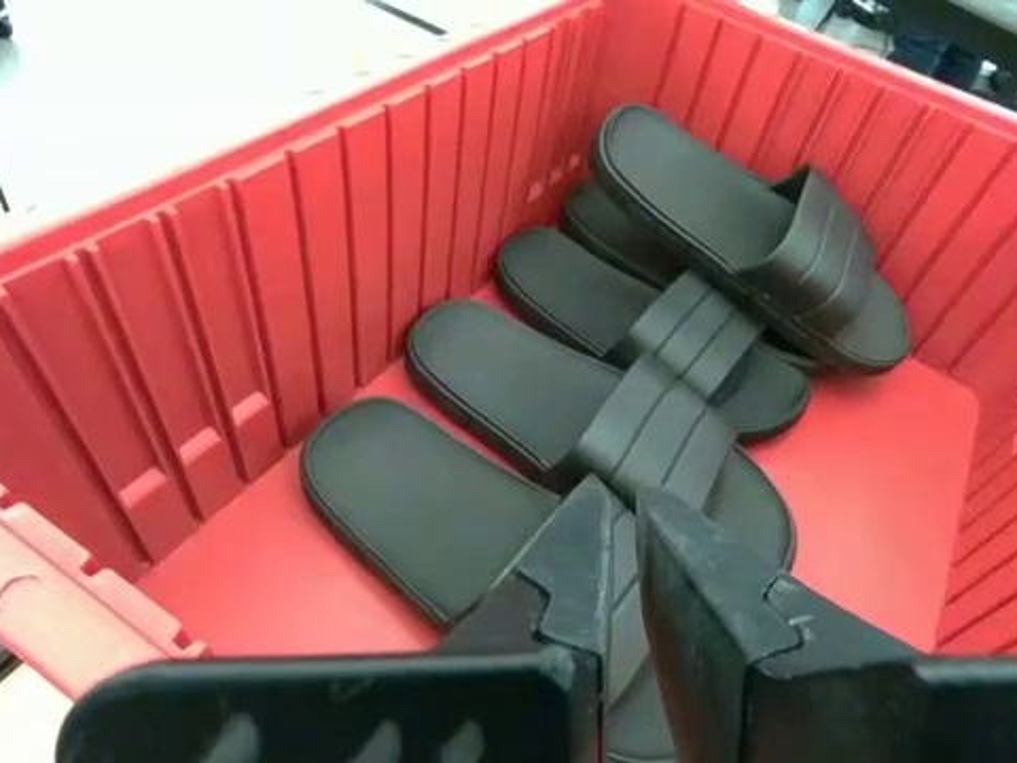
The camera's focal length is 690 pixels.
Q1. Direction check: does moving the strapped slide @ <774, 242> to the flip-flop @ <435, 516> mean going left or right in the image?
A1. Left

Q2. Which way should someone move the bin @ <119, 361> so it appears centred left-to-right in the photo, with the camera unchanged?
A2. Right

Q3. In this photo, which way must the bin @ <119, 361> travel vertically to reach the flip-flop: up or down?
A3. Down

Q4. If the gripper picked up the bin @ <119, 361>, would it bring it closer to the camera or farther from the camera to place it at the strapped slide?
A4. Farther

Q5. Can you tell whether the flip-flop is farther from the camera or closer to it than the bin @ <119, 361>?
A5. Farther

Q6. In the image, is the flip-flop down or up with respect to the strapped slide?
A6. Down

